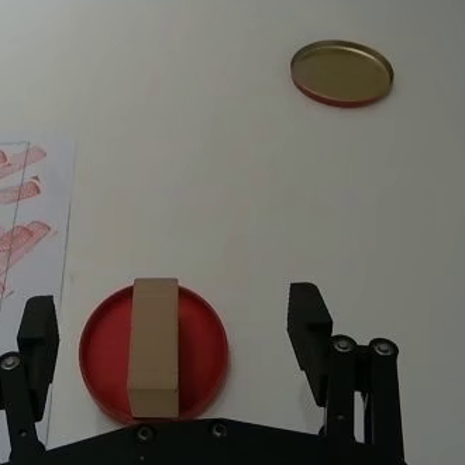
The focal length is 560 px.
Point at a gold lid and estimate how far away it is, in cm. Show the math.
Location: (338, 72)
Edges: (292, 73), (392, 73)
Span in the image = 392 - 292 = 100 px
Physical span ~ 6.4 cm
Distance = focal length * physical span / span in the image = 560 * 6.4 / 100 = 35.8 cm
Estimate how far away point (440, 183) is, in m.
0.301
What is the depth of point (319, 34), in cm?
39.1
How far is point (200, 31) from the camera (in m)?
0.397
